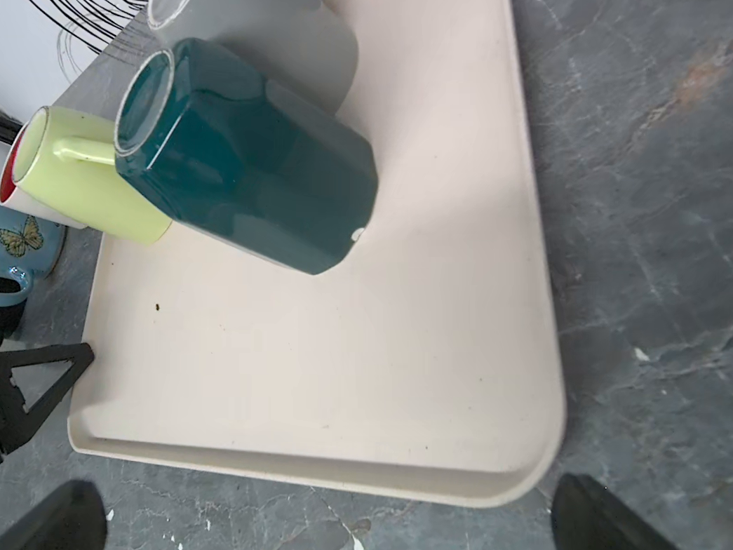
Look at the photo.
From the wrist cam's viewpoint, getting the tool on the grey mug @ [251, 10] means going up.
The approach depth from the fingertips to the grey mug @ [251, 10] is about 206 mm.
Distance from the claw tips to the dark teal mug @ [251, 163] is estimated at 138 mm.
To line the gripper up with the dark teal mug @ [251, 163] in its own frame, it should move 34 mm to the left and 22 mm up.
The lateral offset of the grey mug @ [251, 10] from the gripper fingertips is 42 mm to the left.
